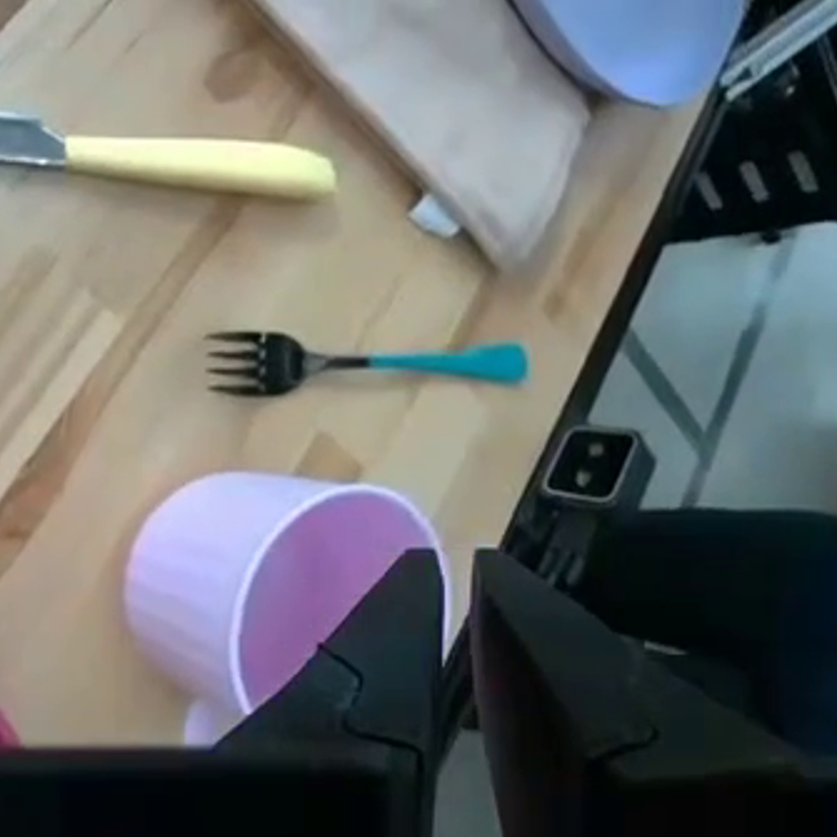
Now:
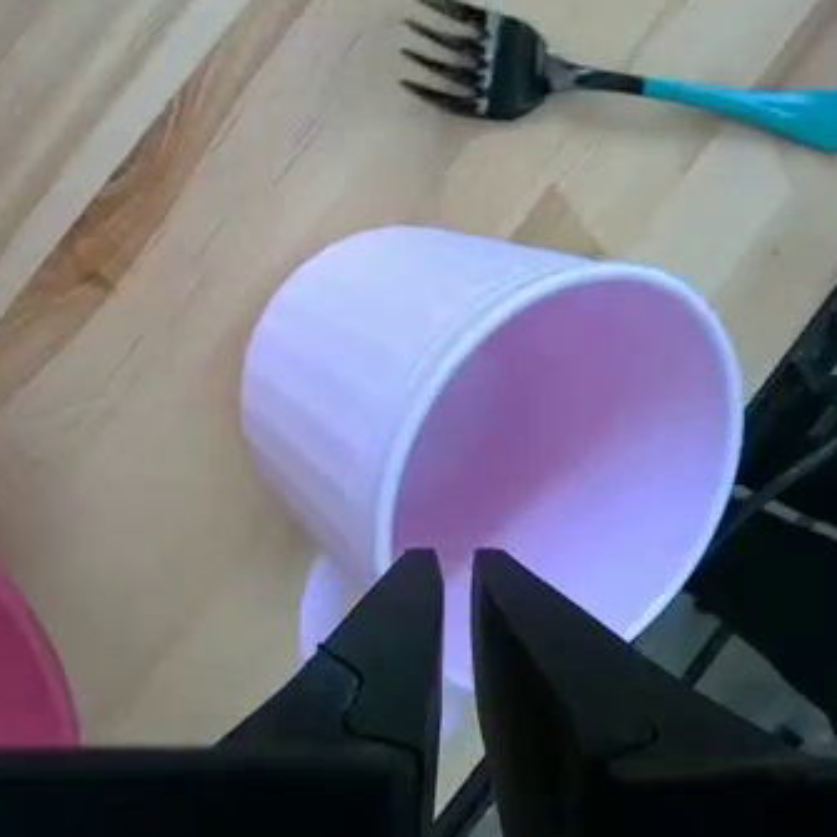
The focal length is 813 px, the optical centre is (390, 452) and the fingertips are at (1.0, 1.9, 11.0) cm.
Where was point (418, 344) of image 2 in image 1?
[242, 547]
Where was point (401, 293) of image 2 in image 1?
[225, 514]
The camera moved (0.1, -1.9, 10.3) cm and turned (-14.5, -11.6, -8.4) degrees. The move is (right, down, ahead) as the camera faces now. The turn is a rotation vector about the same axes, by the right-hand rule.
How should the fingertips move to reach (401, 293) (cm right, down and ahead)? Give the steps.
In image 1: (225, 514)
Lens distortion: small
Corrected for the turn = (225, 514) rotated by (14.5, 11.6, 8.4) degrees = (399, 295)
Parallax in x = 399 - 401 = -2 px, too small to triangulate
Estimated depth ~ 15.8 cm
Right of the camera = (x - centre x) * depth / focal length = (401 - 390) * 15.8 / 813 = 0.2 cm
Down from the camera = (y - centre y) * depth / focal length = (293 - 452) * 15.8 / 813 = -3.1 cm
Offset = (right, down, depth) - fingertips = (0.2, -3.1, 15.8) - (1.0, 1.9, 11.0) = (-0.8, -5.0, 4.8) cm
Between the fingers? no
